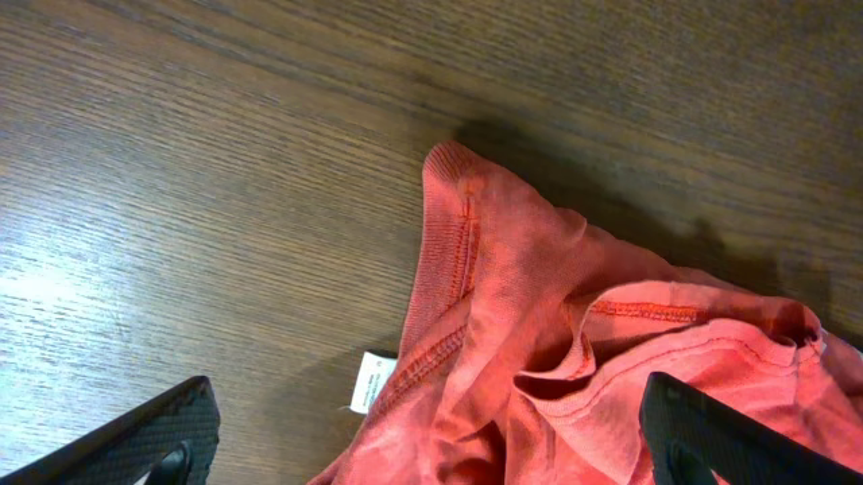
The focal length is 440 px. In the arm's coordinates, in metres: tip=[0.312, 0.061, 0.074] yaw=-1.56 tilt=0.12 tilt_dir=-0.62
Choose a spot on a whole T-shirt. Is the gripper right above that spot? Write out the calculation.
Whole T-shirt: at (553, 311)
Spot straight below the gripper: (415, 251)
Offset right in the image ≈ 0.046 m
Offset up in the image ≈ -0.008 m
Image right, in the arm's axes = (cos(yaw), sin(yaw)) = (cos(-1.56), sin(-1.56)) = (0.011, -1.000)
Image up, in the arm's axes = (-sin(yaw), cos(yaw)) = (1.000, 0.011)
Move = offset right * image right + offset up * image up = 0.046 * (0.011, -1.000) + (-0.008) * (1.000, 0.011) = (-0.007, -0.046) m
New position = tip + move = (0.312, 0.061) + (-0.007, -0.046) = (0.305, 0.015) m
Length of the move = sqrt((-0.007)^2 + (-0.046)^2) = 0.047 m
Lined up (within 0.02 m)? 0.047 >= 0.02, so no
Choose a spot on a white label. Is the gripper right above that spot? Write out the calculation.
White label: at (379, 365)
Spot straight below the gripper: (415, 251)
Offset right in the image ≈ -0.016 m
Offset up in the image ≈ -0.055 m
Image right, in the arm's axes = (cos(yaw), sin(yaw)) = (cos(-1.56), sin(-1.56)) = (0.011, -1.000)
Image up, in the arm's axes = (-sin(yaw), cos(yaw)) = (1.000, 0.011)
Move = offset right * image right + offset up * image up = -0.016 * (0.011, -1.000) + (-0.055) * (1.000, 0.011) = (-0.055, 0.015) m
New position = tip + move = (0.312, 0.061) + (-0.055, 0.015) = (0.257, 0.076) m
Length of the move = sqrt((-0.055)^2 + 0.015^2) = 0.057 m
Lined up (within 0.02 m)? 0.057 >= 0.02, so no
